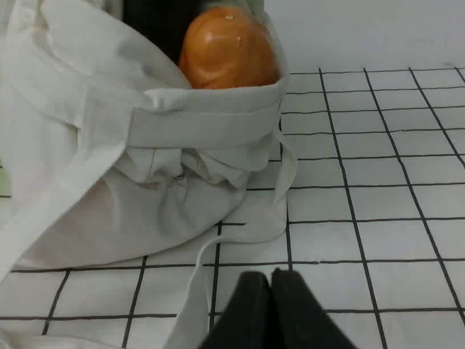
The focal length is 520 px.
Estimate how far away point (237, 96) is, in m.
0.29
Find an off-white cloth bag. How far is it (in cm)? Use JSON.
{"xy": [134, 150], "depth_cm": 27.7}
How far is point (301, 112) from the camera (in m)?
0.50
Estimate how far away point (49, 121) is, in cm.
28.4
